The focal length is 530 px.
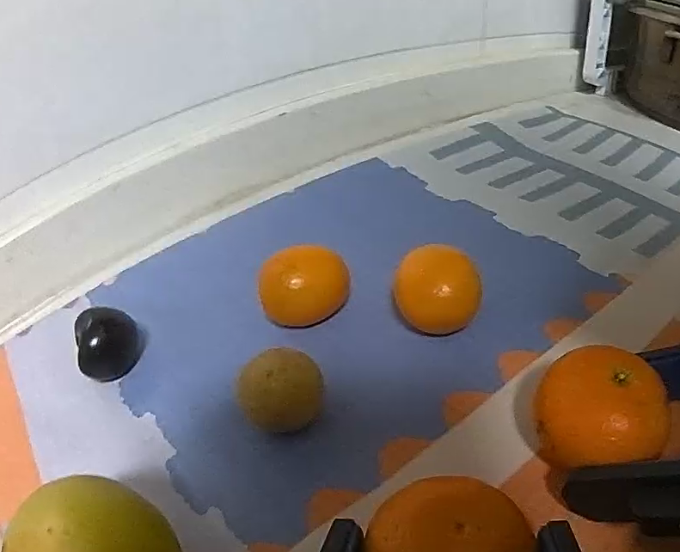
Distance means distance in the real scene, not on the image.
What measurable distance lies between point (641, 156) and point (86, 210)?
1.146 ft

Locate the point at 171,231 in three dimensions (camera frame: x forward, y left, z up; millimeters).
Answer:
(291, 96, 28)

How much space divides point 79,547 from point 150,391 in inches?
3.89

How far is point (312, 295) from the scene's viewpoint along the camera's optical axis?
0.646ft

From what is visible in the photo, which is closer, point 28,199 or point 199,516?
point 199,516

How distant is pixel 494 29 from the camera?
0.406 meters

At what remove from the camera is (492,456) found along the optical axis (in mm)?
147

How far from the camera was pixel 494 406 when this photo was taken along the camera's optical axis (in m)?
0.163

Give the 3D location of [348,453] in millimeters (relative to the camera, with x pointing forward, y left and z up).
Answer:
(156, -2, -54)

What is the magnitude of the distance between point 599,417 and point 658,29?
1.335 feet

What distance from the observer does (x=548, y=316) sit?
197 mm

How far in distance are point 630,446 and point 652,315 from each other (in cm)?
9.8

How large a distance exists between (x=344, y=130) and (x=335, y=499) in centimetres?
26.1

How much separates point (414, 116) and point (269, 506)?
0.307 metres

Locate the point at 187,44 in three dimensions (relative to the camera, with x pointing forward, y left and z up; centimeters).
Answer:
(27.5, 9.1, 13.5)

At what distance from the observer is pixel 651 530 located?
0.098 meters

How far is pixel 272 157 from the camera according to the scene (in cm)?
32.5

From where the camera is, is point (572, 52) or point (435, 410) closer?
point (435, 410)

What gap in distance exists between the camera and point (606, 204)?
10.75 inches

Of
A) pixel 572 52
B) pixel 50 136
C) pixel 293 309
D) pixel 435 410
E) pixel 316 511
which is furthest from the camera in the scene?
pixel 572 52

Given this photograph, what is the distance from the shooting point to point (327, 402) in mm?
174

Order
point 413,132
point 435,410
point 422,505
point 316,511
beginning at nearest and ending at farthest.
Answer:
point 422,505
point 316,511
point 435,410
point 413,132

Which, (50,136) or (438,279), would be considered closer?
(438,279)
